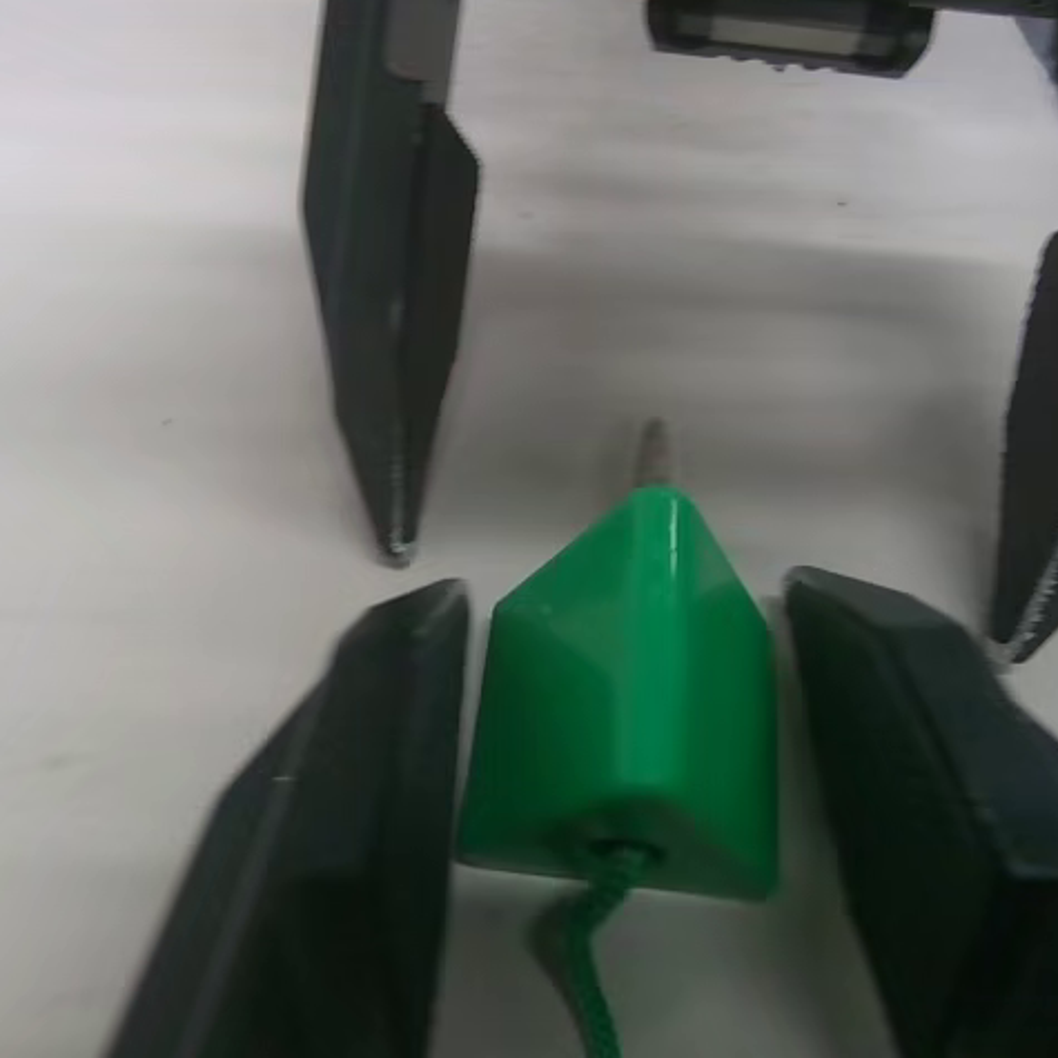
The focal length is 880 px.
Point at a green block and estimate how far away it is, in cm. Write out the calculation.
Location: (629, 673)
Endpoints: (619, 843), (663, 489)
Apparent span = √((663 - 619)² + (843 - 489)²) = 357 px
Real span ≈ 3.3 cm
Depth = focal length · real span / apparent span = 880 · 3.3 / 357 = 8.1 cm
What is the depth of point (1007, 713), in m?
0.067
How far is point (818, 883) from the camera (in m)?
0.087
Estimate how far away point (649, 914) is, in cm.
8.4
